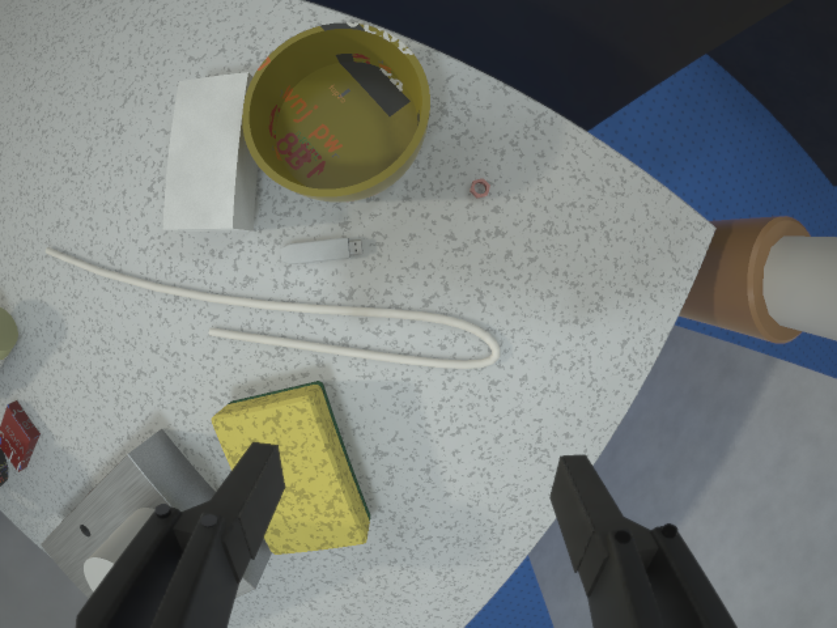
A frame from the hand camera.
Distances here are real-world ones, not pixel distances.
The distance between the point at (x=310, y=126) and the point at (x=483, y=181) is 10.1 centimeters.
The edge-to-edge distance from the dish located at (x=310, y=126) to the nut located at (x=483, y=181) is 3.3 centimeters.
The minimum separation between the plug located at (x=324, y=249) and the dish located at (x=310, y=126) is 1.9 centimeters.
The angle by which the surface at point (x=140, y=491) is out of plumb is 90°.
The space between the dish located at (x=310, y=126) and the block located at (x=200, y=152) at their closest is 0.5 centimeters.
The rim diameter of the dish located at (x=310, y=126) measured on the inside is 8.4 centimeters.
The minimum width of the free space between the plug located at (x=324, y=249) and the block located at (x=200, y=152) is 2.1 centimeters.
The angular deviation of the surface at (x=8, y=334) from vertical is 0°.
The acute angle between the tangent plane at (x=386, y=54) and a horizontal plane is 88°.
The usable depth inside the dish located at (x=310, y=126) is 3.6 centimeters.
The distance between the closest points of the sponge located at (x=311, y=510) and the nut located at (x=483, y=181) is 13.6 centimeters.
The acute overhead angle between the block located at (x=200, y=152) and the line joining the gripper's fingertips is 89°.
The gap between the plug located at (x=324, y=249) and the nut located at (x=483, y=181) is 6.5 centimeters.
